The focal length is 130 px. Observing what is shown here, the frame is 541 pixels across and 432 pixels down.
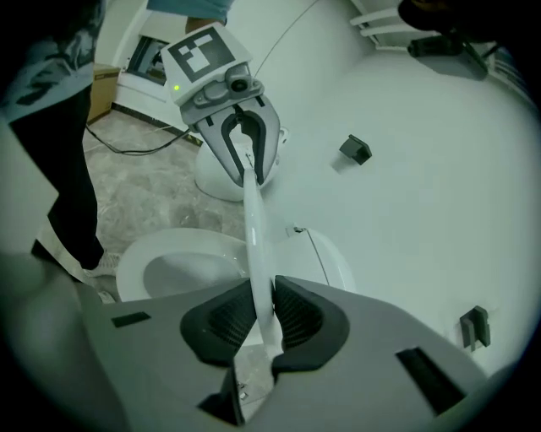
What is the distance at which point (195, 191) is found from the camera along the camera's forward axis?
3.254ft

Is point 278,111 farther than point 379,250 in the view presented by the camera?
Yes

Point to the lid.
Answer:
(254, 245)

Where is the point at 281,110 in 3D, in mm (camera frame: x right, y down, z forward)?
(152, -1225, 1247)

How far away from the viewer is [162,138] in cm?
102.7

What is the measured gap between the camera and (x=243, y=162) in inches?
41.37

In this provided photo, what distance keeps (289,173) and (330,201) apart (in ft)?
1.789

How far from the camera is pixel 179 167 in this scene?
1005 mm

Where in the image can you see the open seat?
(173,262)

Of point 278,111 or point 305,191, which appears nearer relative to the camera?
point 305,191

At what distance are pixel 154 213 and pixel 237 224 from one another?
2.149 feet

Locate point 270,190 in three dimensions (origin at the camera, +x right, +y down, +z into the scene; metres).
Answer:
(0.022, -0.264, 1.349)

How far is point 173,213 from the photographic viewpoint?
756mm

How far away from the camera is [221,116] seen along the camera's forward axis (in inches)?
4.97

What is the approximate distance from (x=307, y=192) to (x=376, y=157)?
0.538 m

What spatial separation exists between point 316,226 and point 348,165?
1.535ft

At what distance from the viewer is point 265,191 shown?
1.417 m

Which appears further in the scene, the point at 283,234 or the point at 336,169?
the point at 283,234

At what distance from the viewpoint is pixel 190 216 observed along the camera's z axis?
83.7 centimetres
